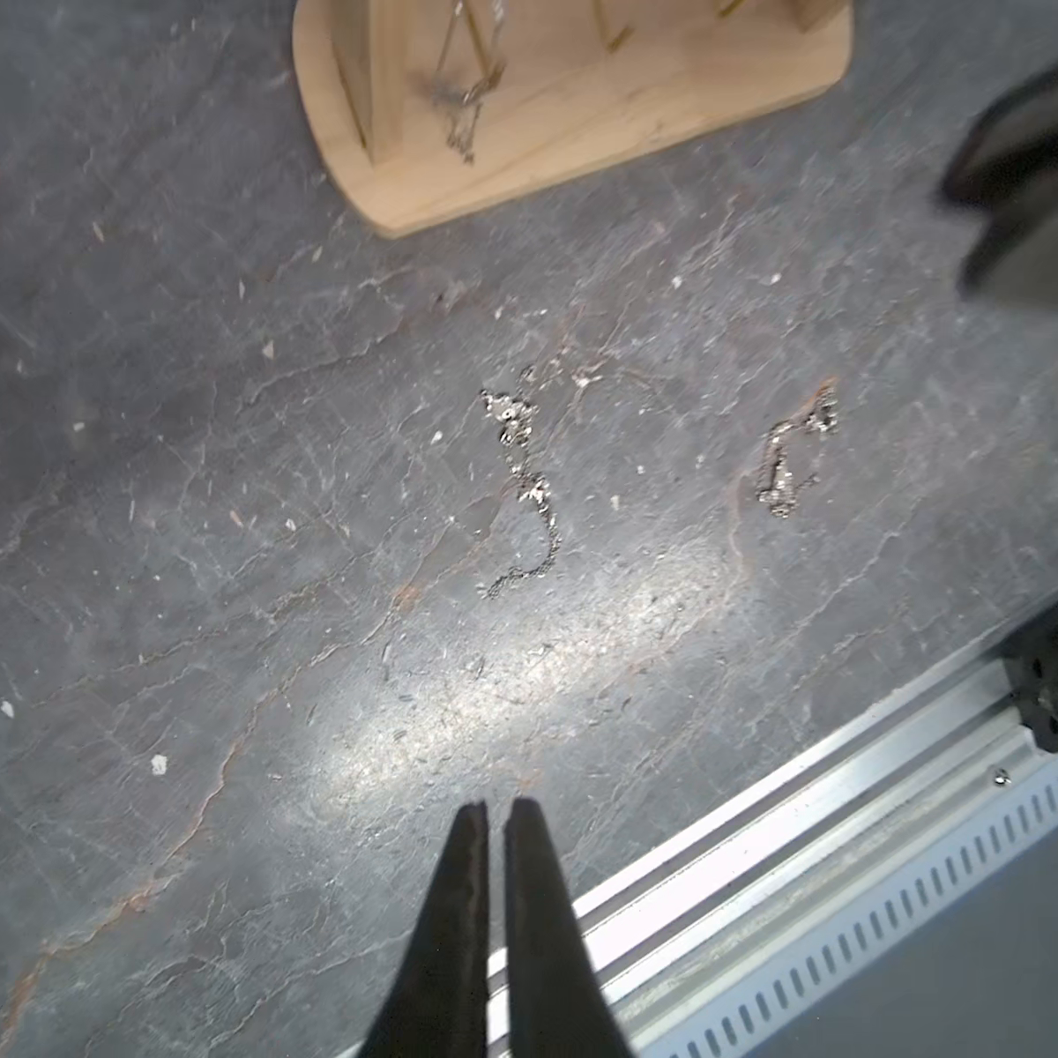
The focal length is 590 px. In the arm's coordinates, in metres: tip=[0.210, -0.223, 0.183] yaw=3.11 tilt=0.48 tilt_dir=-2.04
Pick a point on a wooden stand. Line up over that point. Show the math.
Wooden stand: at (584, 108)
Spot straight below the gripper: (495, 847)
Offset right in the image ≈ 0.074 m
Offset up in the image ≈ 0.206 m
Image right, in the arm's axes = (cos(yaw), sin(yaw)) = (cos(3.11), sin(3.11)) = (-1.000, 0.032)
Image up, in the arm's axes = (-sin(yaw), cos(yaw)) = (-0.032, -1.000)
Move = offset right · image right + offset up · image up = 0.074 · (-1.000, 0.032) + 0.206 · (-0.032, -1.000) = (-0.081, -0.204) m
New position = tip + move = (0.210, -0.223) + (-0.081, -0.204) = (0.129, -0.427) m
Distance to move = √((-0.081)² + (-0.204)²) = 0.219 m
Lined up before moving (within 0.02 m)? 0.219 ≥ 0.02, so no
